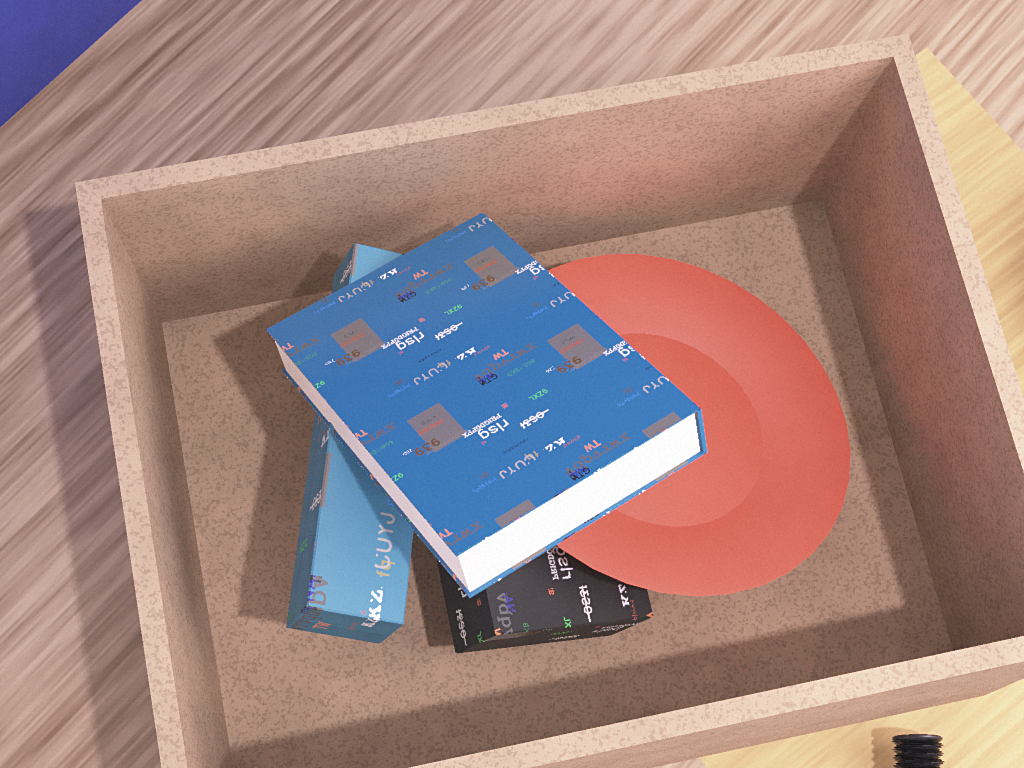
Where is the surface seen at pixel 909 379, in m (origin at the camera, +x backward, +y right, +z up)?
(-0.875, 0.206, 0.002)

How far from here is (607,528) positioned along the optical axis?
2.711 feet

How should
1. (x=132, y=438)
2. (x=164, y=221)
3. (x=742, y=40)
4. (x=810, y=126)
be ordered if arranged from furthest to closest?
(x=742, y=40) → (x=810, y=126) → (x=164, y=221) → (x=132, y=438)

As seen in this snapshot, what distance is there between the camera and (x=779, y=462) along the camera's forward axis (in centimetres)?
87.7

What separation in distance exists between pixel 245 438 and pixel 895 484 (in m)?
0.353

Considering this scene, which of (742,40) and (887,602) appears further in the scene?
(742,40)

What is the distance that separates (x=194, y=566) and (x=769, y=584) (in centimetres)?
30.1

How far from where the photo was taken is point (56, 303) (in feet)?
3.072

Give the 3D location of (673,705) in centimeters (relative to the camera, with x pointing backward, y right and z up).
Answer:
(-87.6, 8.4, -16.7)

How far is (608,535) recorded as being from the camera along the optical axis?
2.701ft

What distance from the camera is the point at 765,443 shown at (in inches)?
34.83

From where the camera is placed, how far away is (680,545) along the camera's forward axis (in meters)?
0.833

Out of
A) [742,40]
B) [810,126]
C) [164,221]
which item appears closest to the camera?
[164,221]

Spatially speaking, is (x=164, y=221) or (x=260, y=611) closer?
(x=164, y=221)

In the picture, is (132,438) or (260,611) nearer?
(132,438)

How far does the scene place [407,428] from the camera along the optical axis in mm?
733

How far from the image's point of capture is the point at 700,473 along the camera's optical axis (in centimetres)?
86.5

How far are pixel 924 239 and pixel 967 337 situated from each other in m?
0.059

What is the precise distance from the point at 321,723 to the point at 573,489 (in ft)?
0.811

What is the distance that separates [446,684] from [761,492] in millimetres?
191

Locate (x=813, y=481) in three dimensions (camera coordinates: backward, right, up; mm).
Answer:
(-869, 155, -50)

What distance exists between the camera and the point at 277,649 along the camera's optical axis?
87.8cm

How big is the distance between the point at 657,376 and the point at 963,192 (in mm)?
333
